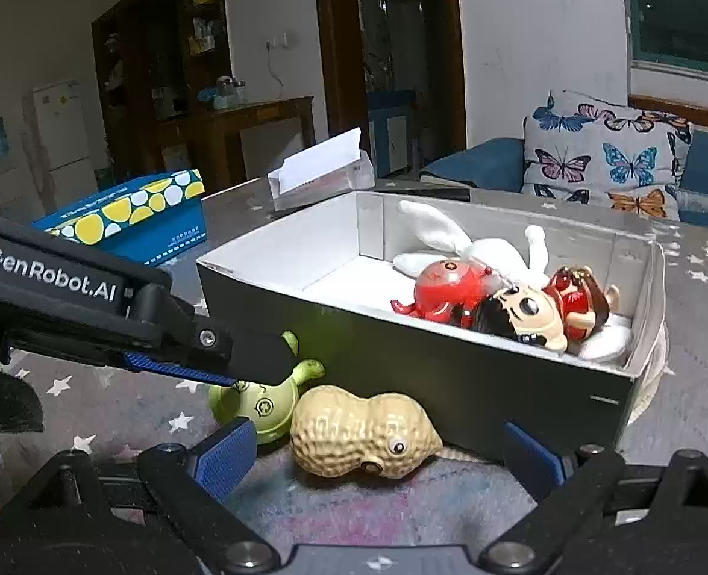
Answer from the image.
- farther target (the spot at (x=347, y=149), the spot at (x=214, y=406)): spot at (x=347, y=149)
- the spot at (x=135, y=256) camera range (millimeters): 483
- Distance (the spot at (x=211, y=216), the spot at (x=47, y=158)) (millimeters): 3899
